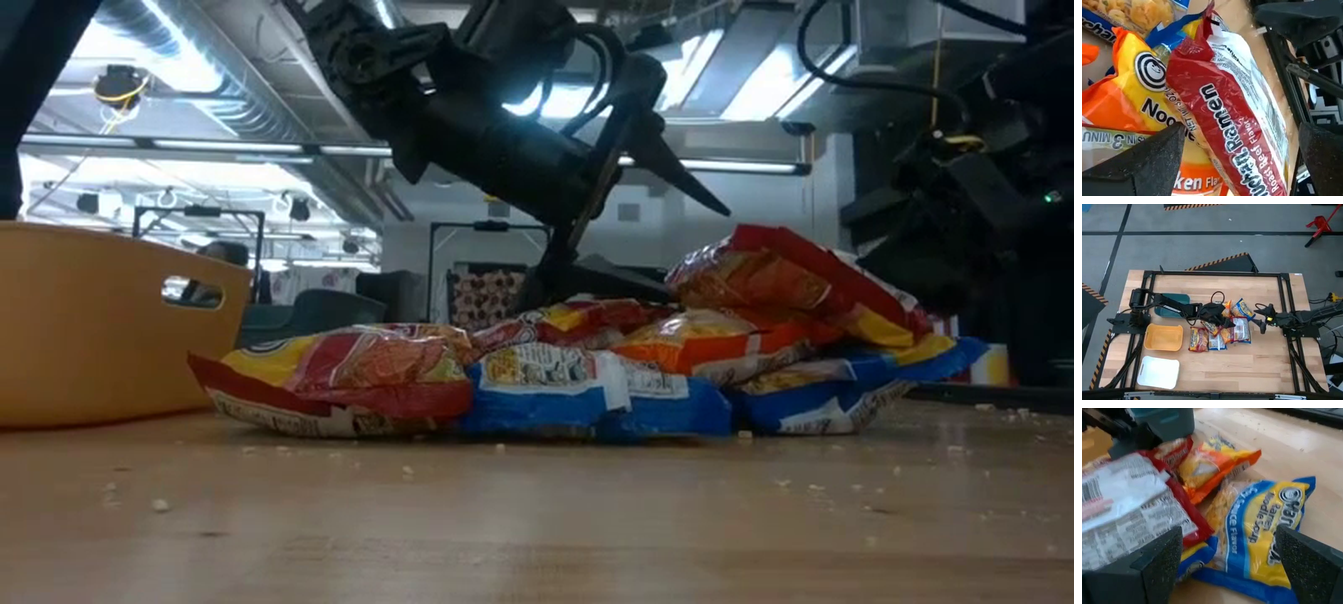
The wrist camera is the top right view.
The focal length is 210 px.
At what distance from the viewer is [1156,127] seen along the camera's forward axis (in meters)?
0.120

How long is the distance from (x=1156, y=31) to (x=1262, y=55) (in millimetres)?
270

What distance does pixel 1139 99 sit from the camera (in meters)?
0.114

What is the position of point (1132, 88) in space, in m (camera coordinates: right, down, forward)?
(-0.041, -0.005, 0.112)

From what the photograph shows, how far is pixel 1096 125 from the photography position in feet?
0.334

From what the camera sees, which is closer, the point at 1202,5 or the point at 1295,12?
the point at 1295,12

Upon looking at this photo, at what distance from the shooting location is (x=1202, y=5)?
27.0 centimetres

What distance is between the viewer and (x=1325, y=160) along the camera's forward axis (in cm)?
8.1

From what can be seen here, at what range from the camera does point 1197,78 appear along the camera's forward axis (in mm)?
107

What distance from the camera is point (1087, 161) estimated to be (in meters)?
0.097

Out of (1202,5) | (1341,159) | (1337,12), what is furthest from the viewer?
(1202,5)

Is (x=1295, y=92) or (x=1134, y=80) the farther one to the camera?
(x=1295, y=92)

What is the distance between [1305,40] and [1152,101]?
16.5cm

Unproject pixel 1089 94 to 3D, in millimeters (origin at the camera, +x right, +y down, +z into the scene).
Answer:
(-60, -2, 106)

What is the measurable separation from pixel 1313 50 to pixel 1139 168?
21.3 centimetres

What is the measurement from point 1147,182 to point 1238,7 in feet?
1.098

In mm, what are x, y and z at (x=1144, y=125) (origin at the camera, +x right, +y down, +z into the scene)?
(-36, 14, 116)

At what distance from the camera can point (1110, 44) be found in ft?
0.561

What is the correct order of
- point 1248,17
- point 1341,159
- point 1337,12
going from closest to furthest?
point 1341,159, point 1337,12, point 1248,17

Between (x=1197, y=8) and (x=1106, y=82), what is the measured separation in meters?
0.186

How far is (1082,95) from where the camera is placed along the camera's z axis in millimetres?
106

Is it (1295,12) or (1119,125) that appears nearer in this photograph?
(1119,125)
